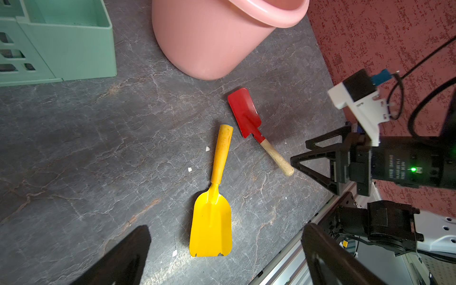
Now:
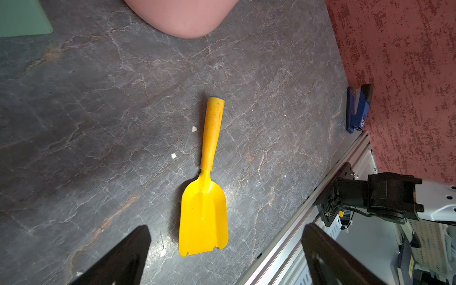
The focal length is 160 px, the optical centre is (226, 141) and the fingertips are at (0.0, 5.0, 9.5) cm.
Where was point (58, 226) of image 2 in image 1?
[99, 216]
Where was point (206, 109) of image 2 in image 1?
[218, 133]
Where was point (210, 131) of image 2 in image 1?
[220, 151]
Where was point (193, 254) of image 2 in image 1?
[200, 256]
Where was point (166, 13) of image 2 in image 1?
[192, 62]
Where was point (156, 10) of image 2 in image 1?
[185, 60]
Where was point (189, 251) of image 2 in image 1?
[197, 253]
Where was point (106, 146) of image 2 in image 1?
[140, 157]
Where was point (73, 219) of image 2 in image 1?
[110, 212]
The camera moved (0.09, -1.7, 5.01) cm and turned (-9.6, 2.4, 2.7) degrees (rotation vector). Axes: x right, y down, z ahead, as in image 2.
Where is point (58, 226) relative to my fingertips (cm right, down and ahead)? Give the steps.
Match in image 1: (99, 216)
Lens distortion: small
Without the rotation = (99, 216) rotated by (9.6, -2.4, -2.7) degrees = (99, 193)
Shift in x = 99 - 58 = 41 px
Pixels from centre = 99 - 226 = -127 px
Depth = (focal length * move right - pixels from centre * move ahead) / shift = (160 * 0.09 - (-127) * 5.01) / 41 = (14.4 - (-636.27)) / 41 = 650.67 / 41 = 15.9 cm
Right of the camera: about -16.7 cm
Down from the camera: about 8.0 cm
From the fingertips = (right, down, depth) - fingertips = (-16.7, 8.0, 15.9) - (0.0, 5.0, 9.5) = (-16.7, 3.0, 6.4) cm
Between the fingers? no
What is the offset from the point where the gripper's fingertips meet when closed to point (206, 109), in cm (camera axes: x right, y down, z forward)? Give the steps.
Match in image 1: (218, 133)
Lens distortion: small
Without the rotation = (218, 133) rotated by (9.6, -2.4, -2.7) degrees = (210, 106)
Shift in x = 210 - 206 = 4 px, too small to triangulate
Estimated depth: about 23.9 cm
Right of the camera: about -2.9 cm
Down from the camera: about -4.5 cm
From the fingertips = (right, down, depth) - fingertips = (-2.9, -4.5, 23.9) - (0.0, 5.0, 9.5) = (-2.9, -9.5, 14.4) cm
Between the fingers? no
